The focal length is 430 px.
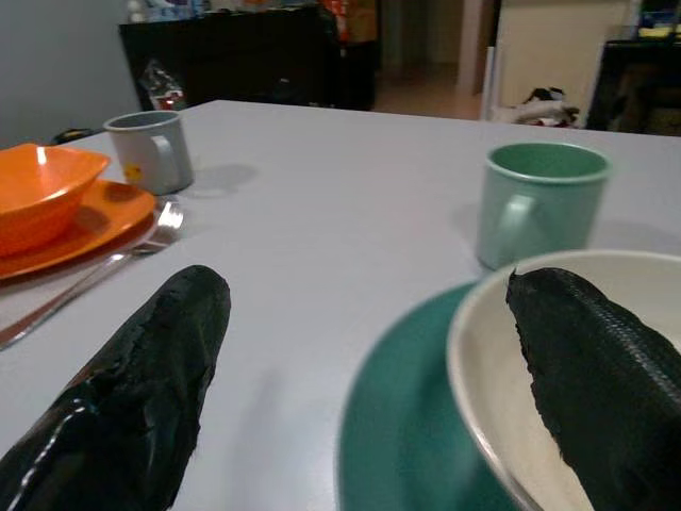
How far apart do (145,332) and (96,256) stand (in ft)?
1.193

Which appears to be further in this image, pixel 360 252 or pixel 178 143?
pixel 178 143

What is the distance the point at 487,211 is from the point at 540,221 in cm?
3.8

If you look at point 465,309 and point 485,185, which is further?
point 485,185

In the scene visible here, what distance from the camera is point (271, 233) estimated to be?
1.317 ft

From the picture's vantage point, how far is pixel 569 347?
7.7 centimetres

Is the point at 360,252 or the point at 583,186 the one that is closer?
the point at 583,186

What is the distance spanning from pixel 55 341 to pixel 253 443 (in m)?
0.176

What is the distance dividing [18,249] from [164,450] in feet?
1.330

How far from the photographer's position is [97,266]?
1.204 ft

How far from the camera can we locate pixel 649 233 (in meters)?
0.351

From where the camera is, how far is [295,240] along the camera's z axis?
0.389 m

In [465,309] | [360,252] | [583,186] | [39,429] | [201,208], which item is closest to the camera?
[39,429]

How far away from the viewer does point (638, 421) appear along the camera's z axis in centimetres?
6.2

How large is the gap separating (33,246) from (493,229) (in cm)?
38.9

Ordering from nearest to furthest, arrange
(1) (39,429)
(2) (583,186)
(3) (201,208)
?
(1) (39,429), (2) (583,186), (3) (201,208)

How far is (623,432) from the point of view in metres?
0.065

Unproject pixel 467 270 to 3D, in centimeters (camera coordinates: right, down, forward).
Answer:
(9.6, 1.4, 32.7)

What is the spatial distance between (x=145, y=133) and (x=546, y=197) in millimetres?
390

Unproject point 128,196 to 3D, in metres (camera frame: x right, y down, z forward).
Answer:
(-0.223, -0.058, 0.455)

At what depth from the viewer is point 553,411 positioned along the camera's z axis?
82 mm

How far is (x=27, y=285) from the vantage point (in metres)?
0.355

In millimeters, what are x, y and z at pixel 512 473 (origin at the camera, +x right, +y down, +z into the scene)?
(48, 61, 120)
